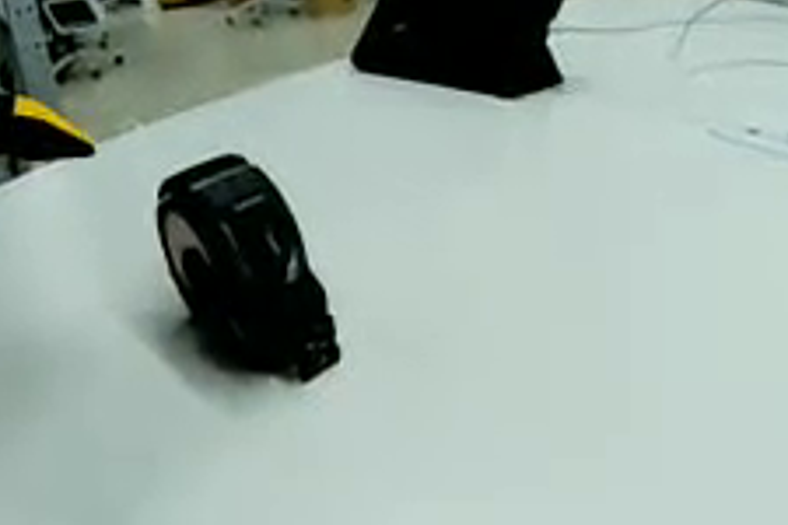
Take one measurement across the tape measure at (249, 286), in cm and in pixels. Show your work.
Physical size ≈ 10.1 cm
Opposite edges: (199, 166), (285, 370)
Size in the image = √((285 − 199)² + (370 − 166)²) = 221 px
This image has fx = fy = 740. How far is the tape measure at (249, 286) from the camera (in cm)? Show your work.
Distance from the camera = focal length × physical size / size in the image = 740 × 10.1 / 221 = 33.8 cm
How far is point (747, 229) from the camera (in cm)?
40.3
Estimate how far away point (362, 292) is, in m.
0.388
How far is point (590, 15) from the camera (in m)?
0.909
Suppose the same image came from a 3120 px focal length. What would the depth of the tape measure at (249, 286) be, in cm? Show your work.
Distance from the camera = focal length × physical size / size in the image = 3120 × 10.1 / 221 = 142.6 cm
